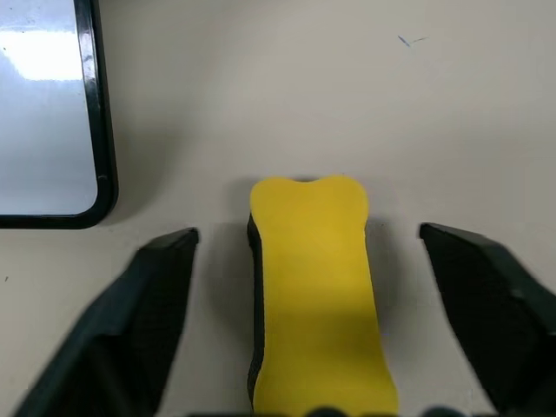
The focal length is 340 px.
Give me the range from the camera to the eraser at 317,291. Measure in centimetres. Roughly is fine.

9

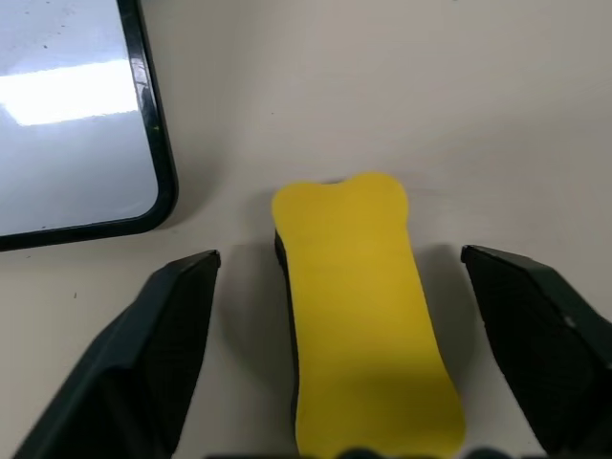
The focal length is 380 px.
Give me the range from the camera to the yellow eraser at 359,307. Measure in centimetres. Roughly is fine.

9

